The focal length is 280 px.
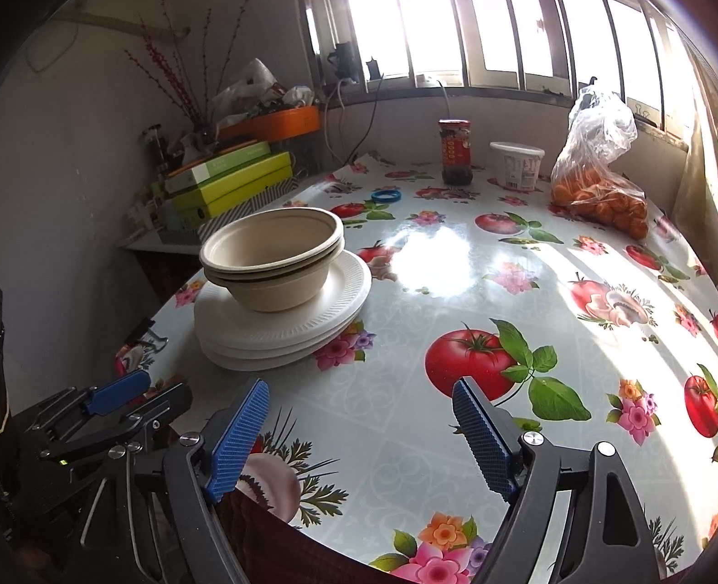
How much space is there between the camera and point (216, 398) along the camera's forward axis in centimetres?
19.3

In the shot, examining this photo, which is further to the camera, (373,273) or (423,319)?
(373,273)

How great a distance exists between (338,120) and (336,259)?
60.9 centimetres

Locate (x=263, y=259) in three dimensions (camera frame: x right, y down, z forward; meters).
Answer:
(-0.102, -0.035, 0.287)

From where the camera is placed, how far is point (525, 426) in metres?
0.137

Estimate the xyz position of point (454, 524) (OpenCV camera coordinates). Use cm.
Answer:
(4.9, 11.7, 10.0)

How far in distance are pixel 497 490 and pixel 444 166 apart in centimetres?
57.2

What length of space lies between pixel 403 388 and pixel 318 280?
0.372 feet

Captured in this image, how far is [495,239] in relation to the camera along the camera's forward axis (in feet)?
1.062

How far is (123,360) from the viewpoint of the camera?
0.248 m

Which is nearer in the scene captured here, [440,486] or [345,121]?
[440,486]

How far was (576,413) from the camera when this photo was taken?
0.131 m

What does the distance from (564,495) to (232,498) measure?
197 mm

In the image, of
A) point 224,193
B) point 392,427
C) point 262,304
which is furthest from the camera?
point 224,193

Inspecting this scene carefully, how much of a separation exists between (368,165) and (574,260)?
56.6cm

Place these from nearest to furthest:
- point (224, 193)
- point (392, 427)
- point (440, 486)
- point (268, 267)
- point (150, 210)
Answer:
point (440, 486) < point (392, 427) < point (268, 267) < point (224, 193) < point (150, 210)

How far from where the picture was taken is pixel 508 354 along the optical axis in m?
0.185

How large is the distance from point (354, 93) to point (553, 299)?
73.4cm

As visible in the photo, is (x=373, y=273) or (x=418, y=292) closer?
(x=418, y=292)

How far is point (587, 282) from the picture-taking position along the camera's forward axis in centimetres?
23.0

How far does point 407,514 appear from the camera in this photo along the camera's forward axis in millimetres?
110

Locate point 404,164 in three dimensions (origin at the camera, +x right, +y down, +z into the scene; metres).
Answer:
(0.126, -0.354, 0.719)

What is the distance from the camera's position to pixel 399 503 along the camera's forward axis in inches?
4.59
